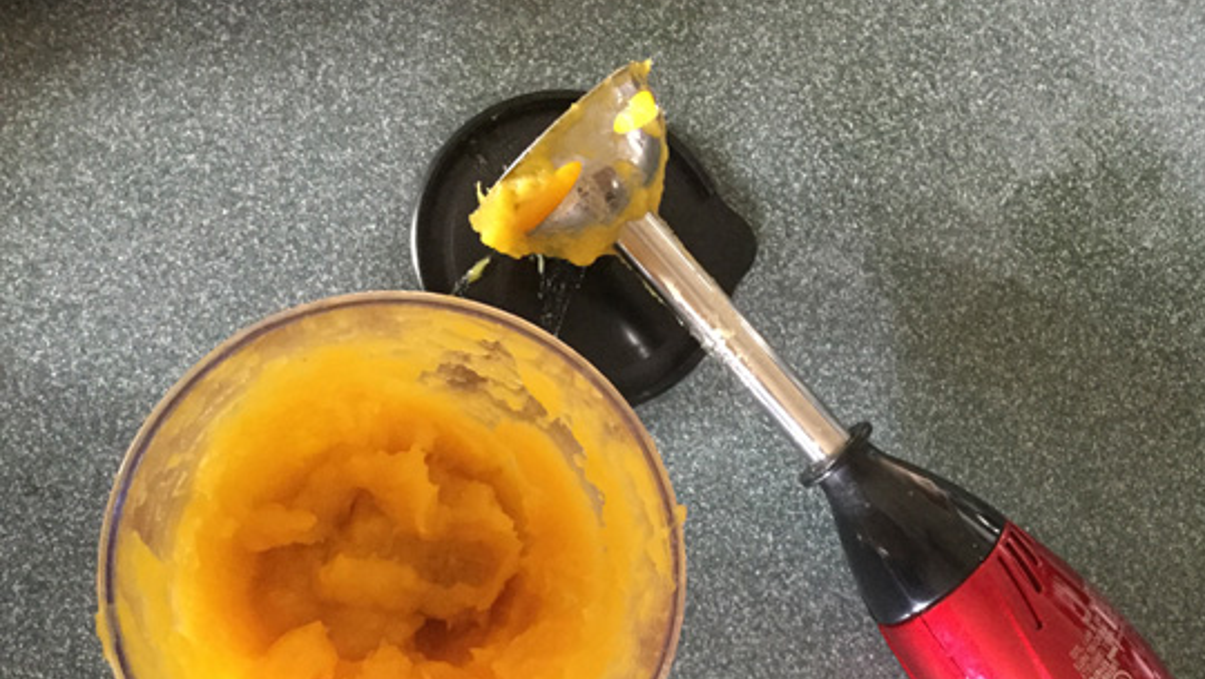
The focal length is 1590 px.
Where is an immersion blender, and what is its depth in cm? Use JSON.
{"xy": [980, 608], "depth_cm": 52.6}
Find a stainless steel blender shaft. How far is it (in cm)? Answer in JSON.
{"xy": [730, 336], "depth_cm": 52.9}
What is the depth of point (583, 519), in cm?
48.3
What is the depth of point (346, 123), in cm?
56.6
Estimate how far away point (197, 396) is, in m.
0.454
